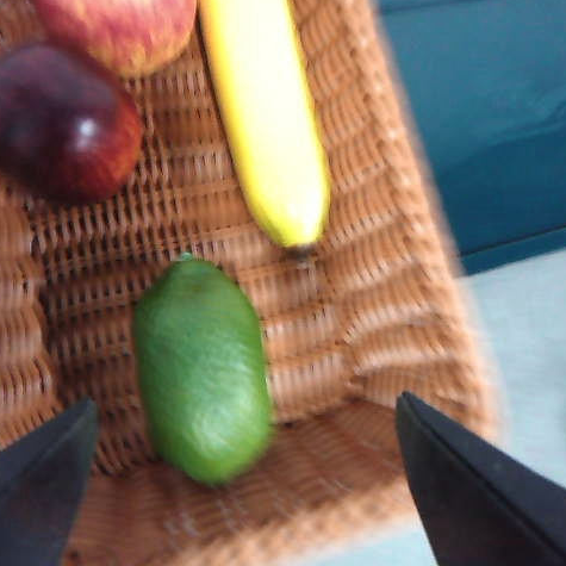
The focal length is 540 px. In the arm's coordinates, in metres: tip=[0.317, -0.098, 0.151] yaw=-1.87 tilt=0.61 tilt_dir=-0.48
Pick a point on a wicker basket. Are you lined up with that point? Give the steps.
Wicker basket: pixel (20, 286)
Spot straight below the gripper: (228, 411)
Offset right in the image ≈ -0.084 m
Offset up in the image ≈ 0.051 m
Image right, in the arm's axes = (cos(yaw), sin(yaw)) = (cos(-1.87), sin(-1.87)) = (-0.295, -0.956)
Image up, in the arm's axes = (-sin(yaw), cos(yaw)) = (0.956, -0.295)
Move = offset right * image right + offset up * image up = -0.084 * (-0.295, -0.956) + 0.051 * (0.956, -0.295) = (0.074, 0.065) m
New position = tip + move = (0.317, -0.098) + (0.074, 0.065) = (0.391, -0.033) m
Distance to move = sqrt(0.074^2 + 0.065^2) = 0.098 m
Lined up (within 0.02 m)? 0.098 >= 0.02, so no
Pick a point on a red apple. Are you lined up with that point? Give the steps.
Red apple: pixel (55, 119)
Spot straight below the gripper: (228, 411)
Offset right in the image ≈ -0.062 m
Offset up in the image ≈ 0.100 m
Image right, in the arm's axes = (cos(yaw), sin(yaw)) = (cos(-1.87), sin(-1.87)) = (-0.295, -0.956)
Image up, in the arm's axes = (-sin(yaw), cos(yaw)) = (0.956, -0.295)
Move = offset right * image right + offset up * image up = -0.062 * (-0.295, -0.956) + 0.100 * (0.956, -0.295) = (0.114, 0.030) m
New position = tip + move = (0.317, -0.098) + (0.114, 0.030) = (0.431, -0.068) m
Distance to move = sqrt(0.114^2 + 0.030^2) = 0.118 m
Lined up (within 0.02 m)? 0.118 >= 0.02, so no
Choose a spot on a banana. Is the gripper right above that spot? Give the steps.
Banana: pixel (252, 41)
Spot straight below the gripper: (228, 411)
Offset right in the image ≈ 0.009 m
Offset up in the image ≈ 0.148 m
Image right, in the arm's axes = (cos(yaw), sin(yaw)) = (cos(-1.87), sin(-1.87)) = (-0.295, -0.956)
Image up, in the arm's axes = (-sin(yaw), cos(yaw)) = (0.956, -0.295)
Move = offset right * image right + offset up * image up = 0.009 * (-0.295, -0.956) + 0.148 * (0.956, -0.295) = (0.139, -0.052) m
New position = tip + move = (0.317, -0.098) + (0.139, -0.052) = (0.456, -0.150) m
Distance to move = sqrt(0.139^2 + (-0.052)^2) = 0.148 m
Lined up (within 0.02 m)? 0.148 >= 0.02, so no
